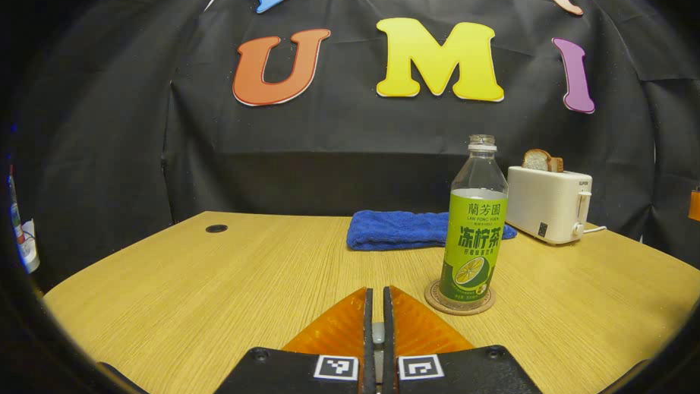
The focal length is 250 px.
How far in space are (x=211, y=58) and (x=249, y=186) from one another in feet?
1.732

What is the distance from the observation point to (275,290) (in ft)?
0.889

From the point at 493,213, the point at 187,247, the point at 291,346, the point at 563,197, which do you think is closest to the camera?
the point at 291,346

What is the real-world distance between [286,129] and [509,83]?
0.606 meters

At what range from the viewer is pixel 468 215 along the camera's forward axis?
196mm

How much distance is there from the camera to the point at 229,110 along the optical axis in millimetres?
608

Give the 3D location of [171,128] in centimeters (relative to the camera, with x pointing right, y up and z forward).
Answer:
(-59.8, 24.9, 61.2)

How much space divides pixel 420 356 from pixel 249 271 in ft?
1.006

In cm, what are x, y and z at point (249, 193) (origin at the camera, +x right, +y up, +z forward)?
(-28.2, 1.1, 63.9)

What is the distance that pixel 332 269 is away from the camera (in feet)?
1.085

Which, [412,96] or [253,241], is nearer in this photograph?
[253,241]

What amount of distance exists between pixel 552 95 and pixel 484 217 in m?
0.604

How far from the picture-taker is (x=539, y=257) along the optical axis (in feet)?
0.984

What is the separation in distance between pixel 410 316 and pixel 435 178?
48.8 centimetres

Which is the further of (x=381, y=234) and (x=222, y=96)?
(x=222, y=96)

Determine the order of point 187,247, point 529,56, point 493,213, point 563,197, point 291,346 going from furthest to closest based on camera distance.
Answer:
1. point 529,56
2. point 187,247
3. point 563,197
4. point 493,213
5. point 291,346

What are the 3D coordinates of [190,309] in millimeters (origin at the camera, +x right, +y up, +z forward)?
(-185, -143, 203)

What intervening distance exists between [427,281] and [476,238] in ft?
0.406

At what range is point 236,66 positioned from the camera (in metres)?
0.599

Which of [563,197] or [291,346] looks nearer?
[291,346]

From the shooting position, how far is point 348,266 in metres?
0.339

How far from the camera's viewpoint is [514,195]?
0.448 m

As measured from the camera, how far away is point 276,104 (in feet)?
1.946
